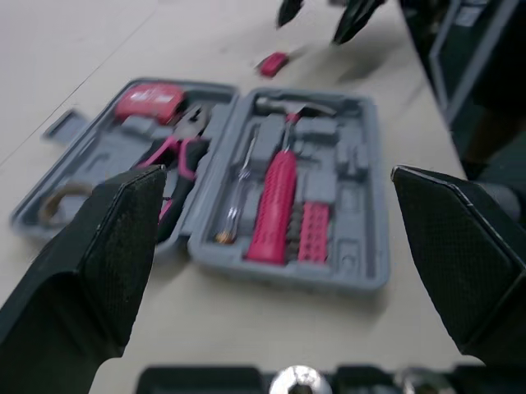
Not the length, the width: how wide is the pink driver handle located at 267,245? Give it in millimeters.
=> 22 millimetres
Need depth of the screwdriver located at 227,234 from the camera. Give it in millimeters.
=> 208 millimetres
